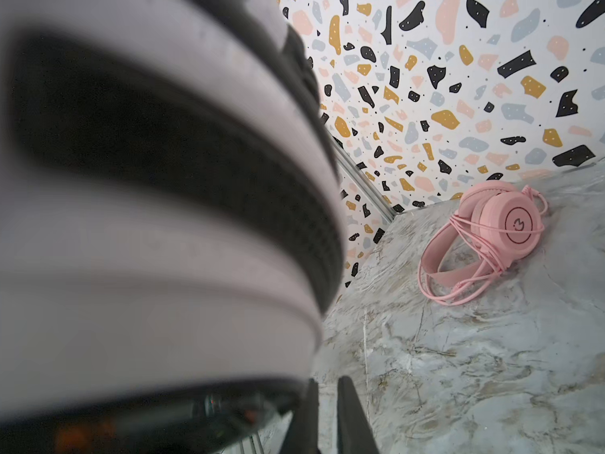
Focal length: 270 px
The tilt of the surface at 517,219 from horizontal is 86 deg.
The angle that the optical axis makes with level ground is 9 deg.
